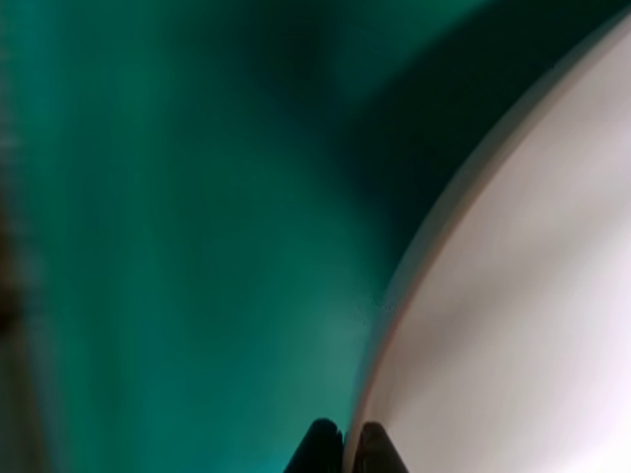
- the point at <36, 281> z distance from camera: 12.8 centimeters.
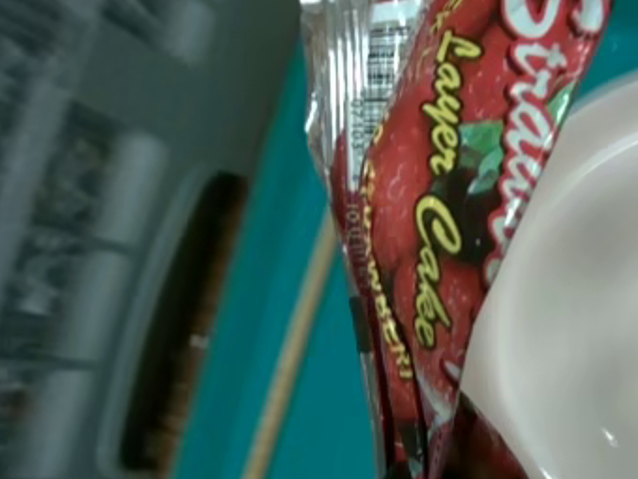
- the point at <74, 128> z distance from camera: 25.3 centimeters.
